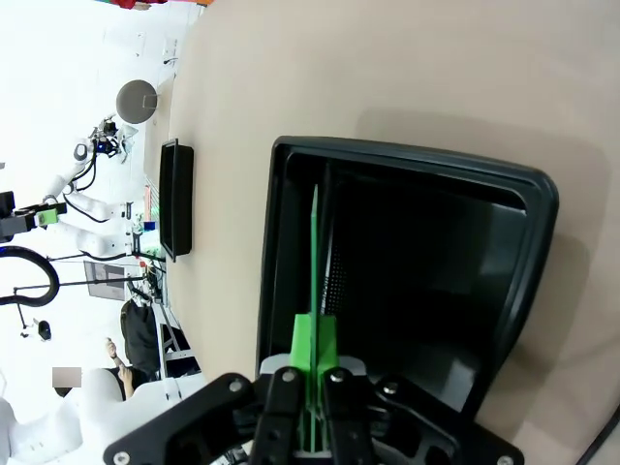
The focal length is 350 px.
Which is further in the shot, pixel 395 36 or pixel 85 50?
pixel 85 50

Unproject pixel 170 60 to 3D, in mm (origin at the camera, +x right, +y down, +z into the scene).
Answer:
(-1275, -1653, 2692)

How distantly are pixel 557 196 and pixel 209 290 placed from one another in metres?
0.431

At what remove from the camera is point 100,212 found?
215.0 centimetres

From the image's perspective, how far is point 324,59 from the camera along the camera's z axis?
0.672ft

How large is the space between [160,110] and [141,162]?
3.548 feet

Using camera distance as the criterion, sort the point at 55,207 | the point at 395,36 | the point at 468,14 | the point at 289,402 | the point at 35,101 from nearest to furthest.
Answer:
1. the point at 289,402
2. the point at 468,14
3. the point at 395,36
4. the point at 55,207
5. the point at 35,101

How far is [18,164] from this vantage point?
2.197 metres

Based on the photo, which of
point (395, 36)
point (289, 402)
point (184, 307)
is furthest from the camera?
point (184, 307)

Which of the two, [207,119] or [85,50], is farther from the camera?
[85,50]

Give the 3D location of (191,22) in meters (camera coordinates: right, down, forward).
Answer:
(-1.104, -2.043, 2.656)

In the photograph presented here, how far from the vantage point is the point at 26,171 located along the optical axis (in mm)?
2257

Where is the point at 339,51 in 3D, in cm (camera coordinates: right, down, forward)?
(1.8, -11.6, 19.1)

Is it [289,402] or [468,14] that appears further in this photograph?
[468,14]

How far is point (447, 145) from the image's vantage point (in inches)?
5.30

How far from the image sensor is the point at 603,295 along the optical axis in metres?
0.082

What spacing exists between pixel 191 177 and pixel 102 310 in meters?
2.736

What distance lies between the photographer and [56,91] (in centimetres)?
221.2

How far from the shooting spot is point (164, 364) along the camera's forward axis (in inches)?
70.56

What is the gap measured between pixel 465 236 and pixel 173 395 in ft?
2.408

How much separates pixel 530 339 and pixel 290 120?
0.210 meters

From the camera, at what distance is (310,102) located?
221mm
